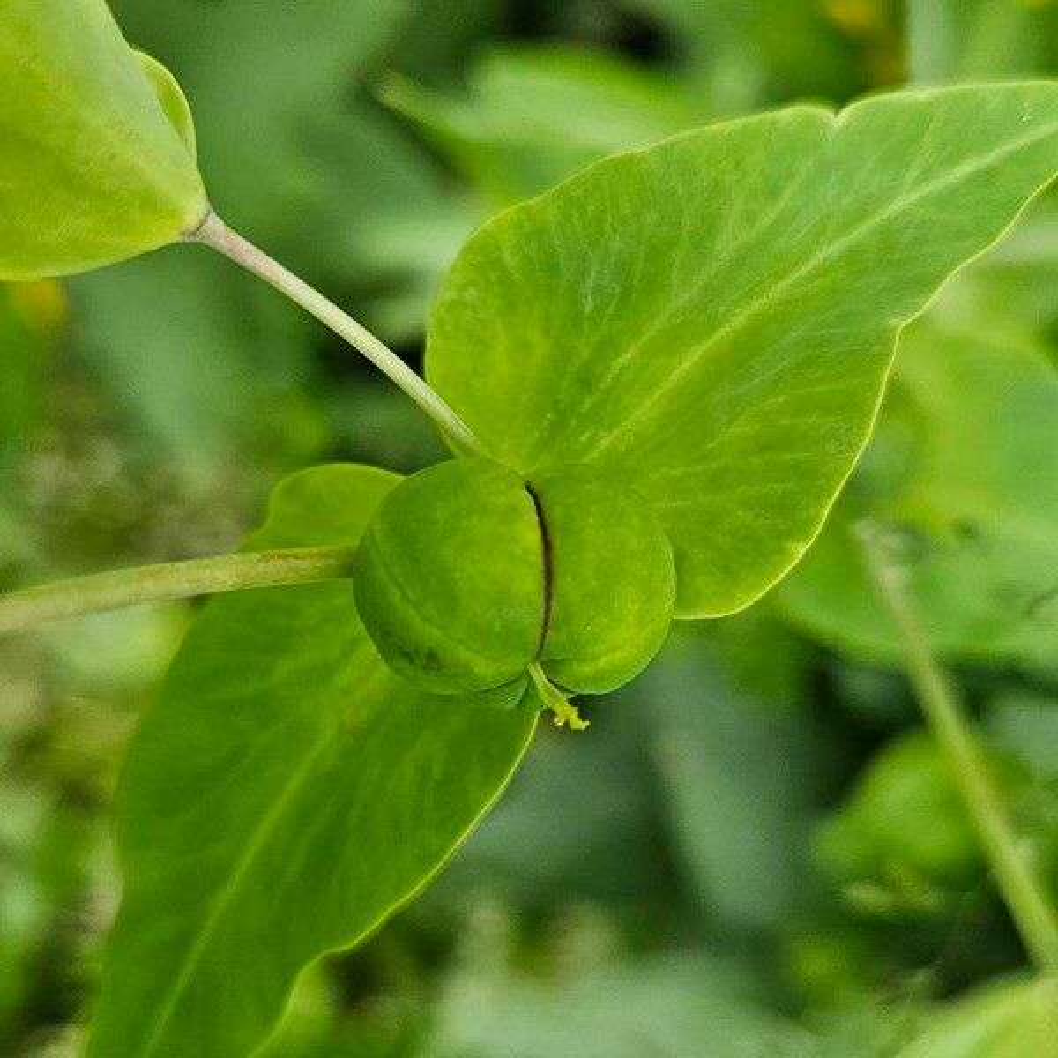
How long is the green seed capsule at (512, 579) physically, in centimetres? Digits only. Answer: 1.3
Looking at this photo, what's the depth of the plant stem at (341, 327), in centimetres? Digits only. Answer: 10.1
